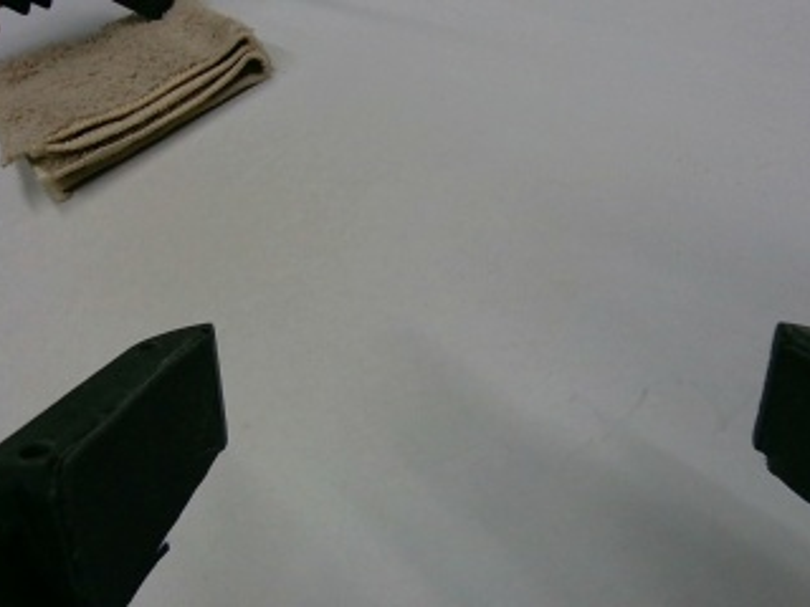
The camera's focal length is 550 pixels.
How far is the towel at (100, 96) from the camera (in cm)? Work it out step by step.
True size ≈ 12.6 cm
Edges: (2, 146), (242, 26)
Size in the image = √((242 - 2)² + (146 - 26)²) = 268 px
Distance = focal length · true size / size in the image = 550 · 12.6 / 268 = 25.9 cm
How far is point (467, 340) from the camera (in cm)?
15.9
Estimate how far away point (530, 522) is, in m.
0.13
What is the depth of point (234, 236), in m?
0.21
